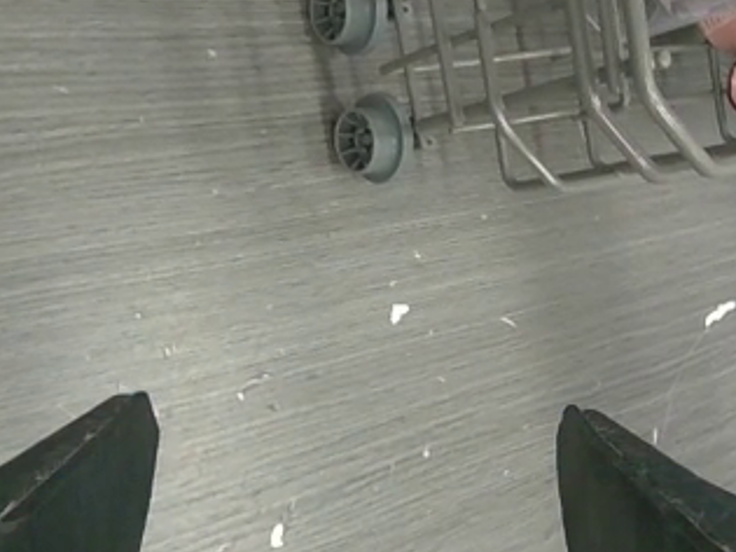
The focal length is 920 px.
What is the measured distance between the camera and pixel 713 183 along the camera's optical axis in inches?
20.99

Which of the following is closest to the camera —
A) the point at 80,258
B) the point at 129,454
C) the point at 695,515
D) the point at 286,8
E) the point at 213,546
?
the point at 695,515

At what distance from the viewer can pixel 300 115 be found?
0.371 metres

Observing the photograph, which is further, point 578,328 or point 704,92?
point 704,92

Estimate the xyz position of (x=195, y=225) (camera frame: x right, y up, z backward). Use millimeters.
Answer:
(-64, 18, -341)

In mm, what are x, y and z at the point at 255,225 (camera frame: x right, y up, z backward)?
(-43, 19, -355)

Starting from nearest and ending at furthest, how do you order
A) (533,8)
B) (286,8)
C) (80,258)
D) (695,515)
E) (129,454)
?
(695,515) < (129,454) < (80,258) < (286,8) < (533,8)

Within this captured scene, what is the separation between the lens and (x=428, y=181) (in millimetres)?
408

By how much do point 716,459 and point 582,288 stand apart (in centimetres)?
14.6

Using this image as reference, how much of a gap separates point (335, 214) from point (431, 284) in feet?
0.187

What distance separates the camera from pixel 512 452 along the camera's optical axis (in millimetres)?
427

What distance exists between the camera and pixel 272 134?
0.362m

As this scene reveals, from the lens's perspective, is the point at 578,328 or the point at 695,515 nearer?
the point at 695,515

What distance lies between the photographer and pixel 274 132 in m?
0.363

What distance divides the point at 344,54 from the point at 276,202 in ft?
0.237

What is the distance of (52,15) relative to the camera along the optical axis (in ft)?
1.034

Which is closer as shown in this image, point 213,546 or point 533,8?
point 213,546

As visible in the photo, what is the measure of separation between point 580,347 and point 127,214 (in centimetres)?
24.0

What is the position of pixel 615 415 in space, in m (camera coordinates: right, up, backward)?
(0.128, -0.072, -0.471)

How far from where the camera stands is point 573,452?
13.7 centimetres

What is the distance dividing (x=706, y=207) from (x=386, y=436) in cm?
25.8

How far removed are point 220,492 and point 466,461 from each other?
0.400ft

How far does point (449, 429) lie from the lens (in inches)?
15.97
